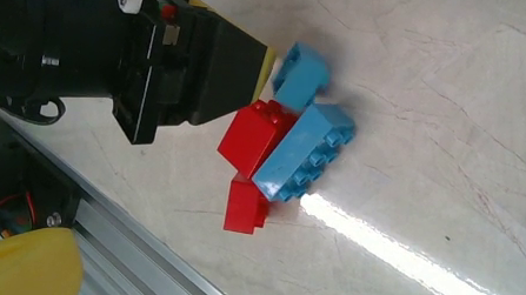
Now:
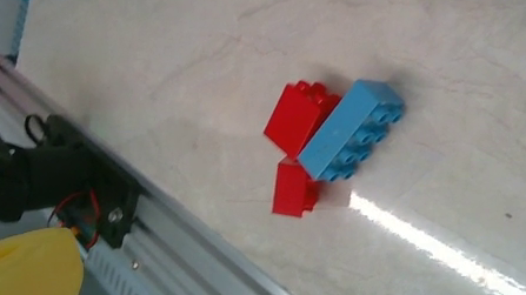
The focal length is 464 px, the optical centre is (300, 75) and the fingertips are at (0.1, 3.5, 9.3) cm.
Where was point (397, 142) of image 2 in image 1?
[347, 163]
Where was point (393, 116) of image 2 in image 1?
[345, 139]
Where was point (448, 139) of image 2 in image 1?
[396, 163]
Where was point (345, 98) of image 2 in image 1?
[300, 119]
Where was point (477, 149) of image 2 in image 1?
[422, 175]
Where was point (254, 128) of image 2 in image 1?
[207, 139]
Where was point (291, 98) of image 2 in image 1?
[246, 116]
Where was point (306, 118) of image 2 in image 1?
[261, 137]
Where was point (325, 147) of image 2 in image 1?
[280, 168]
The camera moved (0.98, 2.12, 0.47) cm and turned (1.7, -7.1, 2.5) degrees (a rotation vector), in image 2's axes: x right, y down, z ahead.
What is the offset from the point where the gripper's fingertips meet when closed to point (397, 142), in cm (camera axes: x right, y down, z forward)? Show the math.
In image 1: (347, 163)
Lens distortion: small
Corrected for the turn = (347, 163) rotated by (-1.7, 7.1, -2.5) degrees = (411, 176)
Parallax in y = 176 - 142 = 34 px
Pixels from centre = 176 - 75 = 101 px
Depth = (focal length * move down - pixels from centre * move ahead) / parallax = (464 * 2.12 - 101 * 0.47) / 34 = (983.68 - 47.47) / 34 = 936.21 / 34 = 27.5 cm
Right of the camera = (x - centre x) * depth / focal length = (397 - 300) * 27.5 / 464 = 5.7 cm
Down from the camera = (y - centre y) * depth / focal length = (142 - 75) * 27.5 / 464 = 4.0 cm
Offset = (right, down, depth) - fingertips = (5.7, 4.0, 27.5) - (0.1, 3.5, 9.3) = (5.6, 0.5, 18.2) cm
If I closed now, would that point be between the fingertips? no
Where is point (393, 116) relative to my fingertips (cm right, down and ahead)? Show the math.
In image 1: (345, 139)
Lens distortion: small
Corrected for the turn = (345, 139) rotated by (-1.7, 7.1, -2.5) degrees = (408, 151)
Parallax in y = 151 - 116 = 35 px
Pixels from centre = 151 - 75 = 76 px
Depth = (focal length * move down - pixels from centre * move ahead) / parallax = (464 * 2.12 - 76 * 0.47) / 35 = (983.68 - 35.72) / 35 = 947.96 / 35 = 27.1 cm
Right of the camera = (x - centre x) * depth / focal length = (393 - 300) * 27.1 / 464 = 5.4 cm
Down from the camera = (y - centre y) * depth / focal length = (116 - 75) * 27.1 / 464 = 2.4 cm
Offset = (right, down, depth) - fingertips = (5.4, 2.4, 27.1) - (0.1, 3.5, 9.3) = (5.3, -1.1, 17.8) cm
If I closed now, would that point be between the fingertips? no
